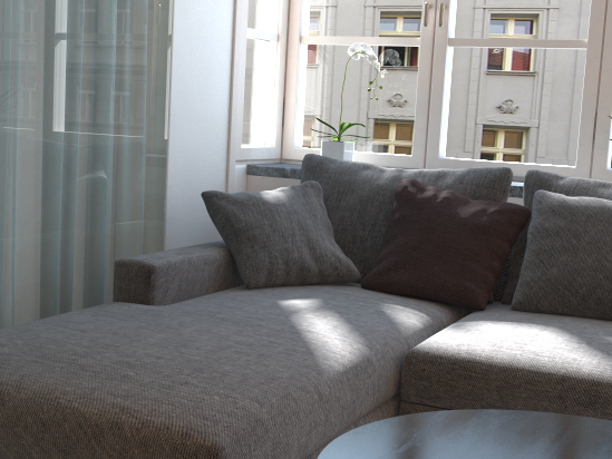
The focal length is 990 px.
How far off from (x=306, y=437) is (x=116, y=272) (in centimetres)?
111

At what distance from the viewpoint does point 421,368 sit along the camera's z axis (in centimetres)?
271

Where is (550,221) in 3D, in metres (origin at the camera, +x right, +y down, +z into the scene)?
(0.80, -0.03, 3.28)

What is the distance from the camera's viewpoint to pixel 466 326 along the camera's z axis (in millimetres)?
2965

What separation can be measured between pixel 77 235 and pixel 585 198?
5.54ft

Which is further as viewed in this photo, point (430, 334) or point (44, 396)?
point (430, 334)

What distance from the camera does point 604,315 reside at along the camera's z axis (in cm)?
313

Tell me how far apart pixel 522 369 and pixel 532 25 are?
59.4m

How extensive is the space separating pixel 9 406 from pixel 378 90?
6299 centimetres

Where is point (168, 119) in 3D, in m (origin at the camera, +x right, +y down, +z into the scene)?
(-0.51, -0.41, 3.68)

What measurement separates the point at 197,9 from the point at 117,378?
6.54 ft

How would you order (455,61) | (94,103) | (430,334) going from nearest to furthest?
1. (430,334)
2. (94,103)
3. (455,61)

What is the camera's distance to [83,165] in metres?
3.23

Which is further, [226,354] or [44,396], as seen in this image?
[226,354]

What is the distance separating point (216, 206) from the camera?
11.4 ft

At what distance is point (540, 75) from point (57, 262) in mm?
58675

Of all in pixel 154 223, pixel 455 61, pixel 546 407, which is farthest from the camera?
pixel 455 61

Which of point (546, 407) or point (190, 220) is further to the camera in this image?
point (190, 220)

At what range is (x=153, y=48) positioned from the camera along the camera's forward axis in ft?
11.6

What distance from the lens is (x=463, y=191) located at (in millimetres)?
3547

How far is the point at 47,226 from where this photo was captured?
122 inches

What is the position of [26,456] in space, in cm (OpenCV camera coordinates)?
(-59, 48, 206)

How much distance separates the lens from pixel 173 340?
2516 millimetres
